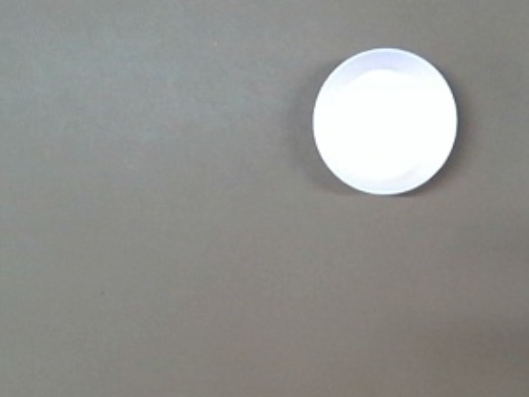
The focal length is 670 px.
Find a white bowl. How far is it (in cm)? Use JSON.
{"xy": [387, 111], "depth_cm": 59.9}
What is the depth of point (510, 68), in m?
0.589
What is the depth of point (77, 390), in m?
0.669
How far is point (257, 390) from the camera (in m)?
0.657
